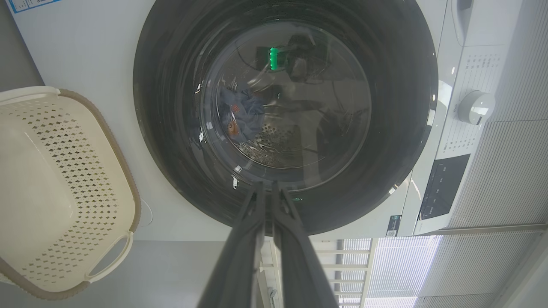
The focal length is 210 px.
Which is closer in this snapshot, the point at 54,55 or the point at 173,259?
the point at 54,55

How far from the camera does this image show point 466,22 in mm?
320

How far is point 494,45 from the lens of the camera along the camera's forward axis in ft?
1.100

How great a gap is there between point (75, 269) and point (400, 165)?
56.9 cm

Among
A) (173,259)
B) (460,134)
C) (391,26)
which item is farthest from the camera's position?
(173,259)

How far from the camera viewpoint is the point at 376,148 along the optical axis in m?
0.374

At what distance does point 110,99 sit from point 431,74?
56.3 cm

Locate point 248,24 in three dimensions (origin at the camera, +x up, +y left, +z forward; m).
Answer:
(0.231, 0.042, 0.341)

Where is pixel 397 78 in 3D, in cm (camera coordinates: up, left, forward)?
(13.1, -19.0, 31.6)

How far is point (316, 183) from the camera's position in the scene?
1.414ft

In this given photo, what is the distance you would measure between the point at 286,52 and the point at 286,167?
0.224 m

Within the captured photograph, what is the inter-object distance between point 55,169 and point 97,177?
0.081 metres

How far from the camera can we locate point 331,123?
15.78 inches

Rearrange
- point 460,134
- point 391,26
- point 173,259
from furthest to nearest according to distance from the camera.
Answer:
point 173,259 → point 460,134 → point 391,26

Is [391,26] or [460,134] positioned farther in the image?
[460,134]

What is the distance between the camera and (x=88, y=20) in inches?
13.60

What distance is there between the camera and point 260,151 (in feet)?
1.478

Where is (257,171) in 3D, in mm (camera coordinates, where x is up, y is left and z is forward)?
(-17, 37, 461)

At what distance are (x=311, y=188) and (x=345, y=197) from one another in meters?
0.070

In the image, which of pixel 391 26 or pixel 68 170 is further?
pixel 68 170

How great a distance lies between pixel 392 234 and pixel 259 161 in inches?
14.10

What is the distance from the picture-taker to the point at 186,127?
394 millimetres

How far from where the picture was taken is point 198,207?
1.421 feet
